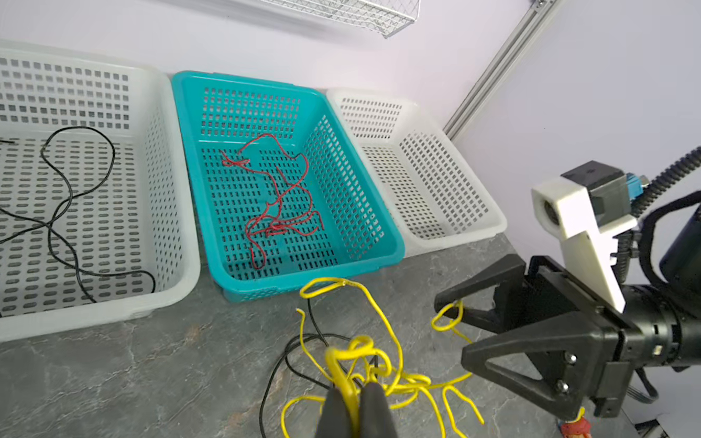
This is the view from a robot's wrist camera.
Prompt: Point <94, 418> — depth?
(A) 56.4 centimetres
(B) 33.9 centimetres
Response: B

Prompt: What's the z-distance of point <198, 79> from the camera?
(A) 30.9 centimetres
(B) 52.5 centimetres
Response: B

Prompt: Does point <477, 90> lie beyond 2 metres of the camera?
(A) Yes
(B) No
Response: B

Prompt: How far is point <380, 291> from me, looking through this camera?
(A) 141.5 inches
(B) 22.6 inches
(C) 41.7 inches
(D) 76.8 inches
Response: B

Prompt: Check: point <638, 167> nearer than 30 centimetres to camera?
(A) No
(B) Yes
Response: A

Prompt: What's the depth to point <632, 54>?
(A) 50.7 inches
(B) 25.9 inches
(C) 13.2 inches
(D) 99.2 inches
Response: B

